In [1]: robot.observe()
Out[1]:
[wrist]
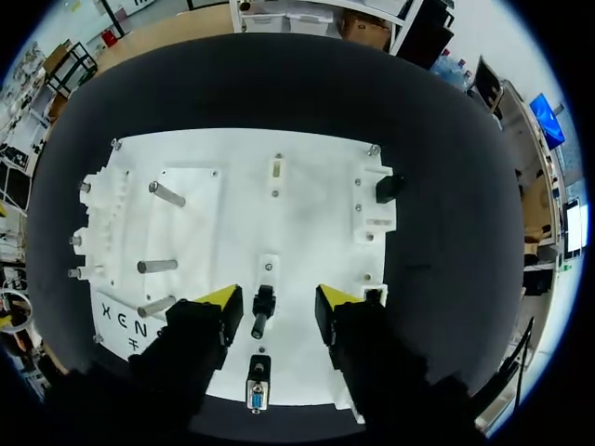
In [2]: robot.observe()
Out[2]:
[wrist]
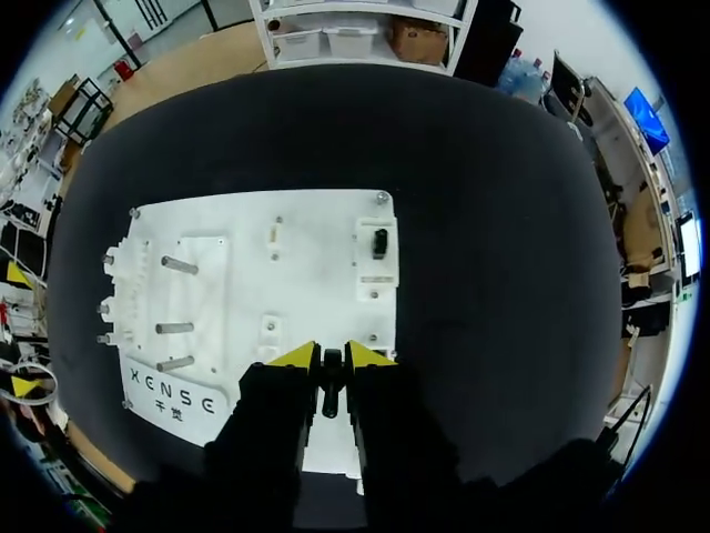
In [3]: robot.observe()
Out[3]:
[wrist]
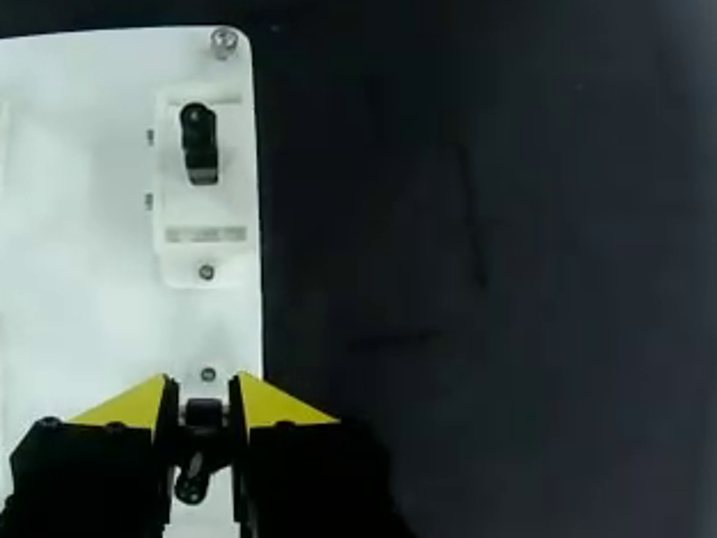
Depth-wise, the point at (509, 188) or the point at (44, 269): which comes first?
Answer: the point at (44, 269)
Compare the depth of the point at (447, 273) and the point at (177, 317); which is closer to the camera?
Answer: the point at (177, 317)
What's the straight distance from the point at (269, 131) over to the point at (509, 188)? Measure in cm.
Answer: about 9.8 cm
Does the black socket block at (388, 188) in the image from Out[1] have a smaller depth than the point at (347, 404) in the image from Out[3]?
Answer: yes
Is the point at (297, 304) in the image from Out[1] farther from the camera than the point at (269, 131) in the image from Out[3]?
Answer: no
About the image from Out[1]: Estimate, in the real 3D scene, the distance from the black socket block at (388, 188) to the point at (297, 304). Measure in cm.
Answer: about 10.5 cm
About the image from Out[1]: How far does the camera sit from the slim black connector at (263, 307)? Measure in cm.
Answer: about 9.9 cm
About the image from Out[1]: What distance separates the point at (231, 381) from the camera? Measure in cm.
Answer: about 12.2 cm
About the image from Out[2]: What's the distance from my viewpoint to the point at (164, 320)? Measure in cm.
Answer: about 17.3 cm
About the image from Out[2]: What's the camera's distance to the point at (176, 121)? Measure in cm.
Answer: about 23.6 cm
